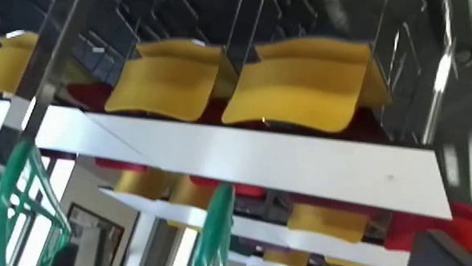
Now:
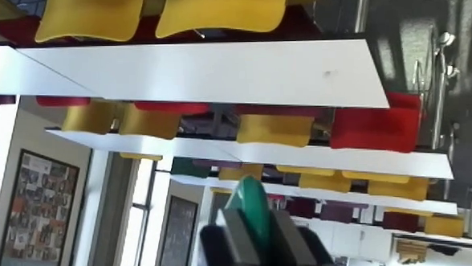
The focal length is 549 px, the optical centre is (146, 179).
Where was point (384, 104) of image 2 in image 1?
[447, 215]
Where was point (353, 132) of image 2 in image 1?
[410, 235]
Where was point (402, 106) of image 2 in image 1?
[465, 217]
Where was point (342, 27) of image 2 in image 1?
[409, 129]
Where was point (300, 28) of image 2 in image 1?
[367, 131]
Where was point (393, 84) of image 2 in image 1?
[457, 192]
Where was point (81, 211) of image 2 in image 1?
out of view
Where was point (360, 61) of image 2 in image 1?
[427, 172]
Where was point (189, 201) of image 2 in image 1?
out of view
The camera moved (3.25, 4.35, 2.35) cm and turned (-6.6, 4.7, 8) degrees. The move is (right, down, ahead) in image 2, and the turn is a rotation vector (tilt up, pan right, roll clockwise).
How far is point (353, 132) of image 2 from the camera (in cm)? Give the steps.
Same point in image 1: (410, 235)
Lens distortion: small
Corrected for the turn = (410, 235) rotated by (6.6, -4.7, -8) degrees = (357, 138)
Parallax in y = 138 − 132 = 6 px, too small to triangulate
Estimated depth ≈ 310.7 cm
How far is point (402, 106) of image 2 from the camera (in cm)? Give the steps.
Same point in image 1: (465, 217)
Lens distortion: small
Corrected for the turn = (465, 217) rotated by (6.6, -4.7, -8) degrees = (406, 114)
Parallax in y = 114 − 106 = 8 px, too small to triangulate
Estimated depth ≈ 296.2 cm
